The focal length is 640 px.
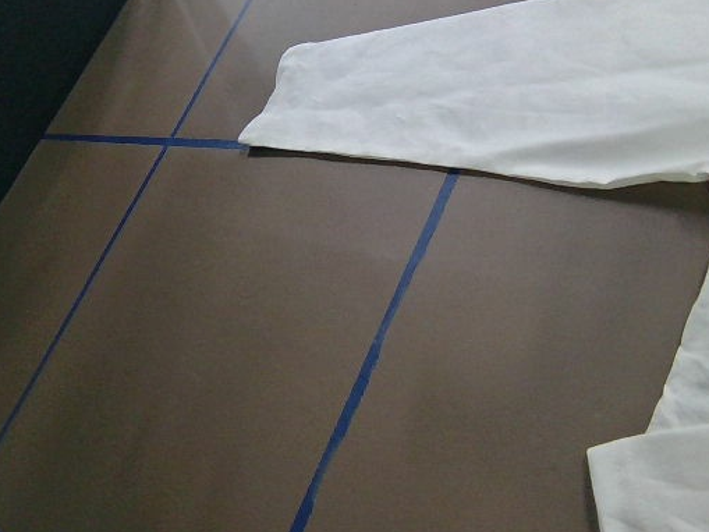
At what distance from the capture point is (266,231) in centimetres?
51.9

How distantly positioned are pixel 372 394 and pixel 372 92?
252 millimetres

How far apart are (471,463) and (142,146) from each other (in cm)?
57.0

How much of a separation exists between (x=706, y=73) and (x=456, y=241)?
6.44 inches

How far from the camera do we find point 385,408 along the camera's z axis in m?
0.370

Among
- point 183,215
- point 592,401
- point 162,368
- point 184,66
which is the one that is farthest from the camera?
point 184,66

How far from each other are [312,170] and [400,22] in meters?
0.148

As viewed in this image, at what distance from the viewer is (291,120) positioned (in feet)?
1.862

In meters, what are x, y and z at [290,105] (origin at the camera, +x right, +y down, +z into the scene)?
(-0.058, -0.146, 0.582)

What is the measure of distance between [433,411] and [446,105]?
0.719ft

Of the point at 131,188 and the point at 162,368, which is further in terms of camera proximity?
the point at 131,188

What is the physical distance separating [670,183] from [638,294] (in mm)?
63

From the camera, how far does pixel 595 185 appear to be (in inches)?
13.59

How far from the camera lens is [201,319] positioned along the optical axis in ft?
1.708

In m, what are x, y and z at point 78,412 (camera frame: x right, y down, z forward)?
(-0.240, 0.128, 0.572)

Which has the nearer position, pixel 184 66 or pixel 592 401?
pixel 592 401

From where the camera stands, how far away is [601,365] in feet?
0.995

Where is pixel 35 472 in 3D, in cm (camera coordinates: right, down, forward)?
(-27.6, 17.9, 57.1)

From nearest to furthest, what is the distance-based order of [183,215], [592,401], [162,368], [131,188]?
[592,401]
[162,368]
[183,215]
[131,188]

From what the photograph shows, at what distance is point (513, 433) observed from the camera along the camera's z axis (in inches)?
12.43

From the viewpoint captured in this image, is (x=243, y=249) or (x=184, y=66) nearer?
(x=243, y=249)

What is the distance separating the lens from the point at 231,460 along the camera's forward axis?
0.428 metres

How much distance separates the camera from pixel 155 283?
59.1 cm
